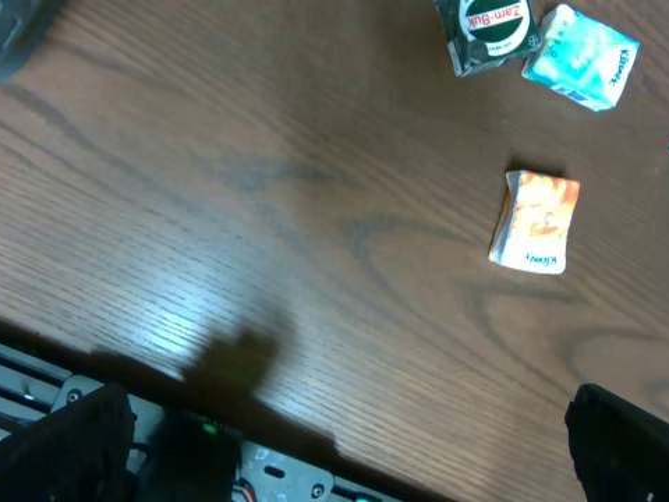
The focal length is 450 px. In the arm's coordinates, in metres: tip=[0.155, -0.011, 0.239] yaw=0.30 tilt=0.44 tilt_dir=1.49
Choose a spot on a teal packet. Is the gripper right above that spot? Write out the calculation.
Teal packet: pixel (583, 62)
Going straight down, the gripper lands at: (287, 279)
Offset right in the image ≈ 0.218 m
Offset up in the image ≈ 0.165 m
Image right, in the arm's axes = (cos(yaw), sin(yaw)) = (cos(0.30), sin(0.30)) = (0.955, 0.296)
Image up, in the arm's axes = (-sin(yaw), cos(yaw)) = (-0.296, 0.955)
Move = offset right × image right + offset up × image up = 0.218 × (0.955, 0.296) + 0.165 × (-0.296, 0.955) = (0.159, 0.222) m
Goal = tip + move = (0.155, -0.011) + (0.159, 0.222) = (0.314, 0.211) m
Distance to move = √(0.159² + 0.222²) = 0.273 m
Lined up (within 0.02 m)? 0.273 ≥ 0.02, so no
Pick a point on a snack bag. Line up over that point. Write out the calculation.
Snack bag: pixel (542, 197)
Going straight down, the gripper lands at: (287, 279)
Offset right in the image ≈ 0.187 m
Offset up in the image ≈ 0.063 m
Image right, in the arm's axes = (cos(yaw), sin(yaw)) = (cos(0.30), sin(0.30)) = (0.955, 0.296)
Image up, in the arm's axes = (-sin(yaw), cos(yaw)) = (-0.296, 0.955)
Move = offset right × image right + offset up × image up = 0.187 × (0.955, 0.296) + 0.063 × (-0.296, 0.955) = (0.160, 0.116) m
Goal = tip + move = (0.155, -0.011) + (0.160, 0.116) = (0.315, 0.105) m
Distance to move = √(0.160² + 0.116²) = 0.198 m
Lined up already (within 0.02 m)? 0.198 ≥ 0.02, so no
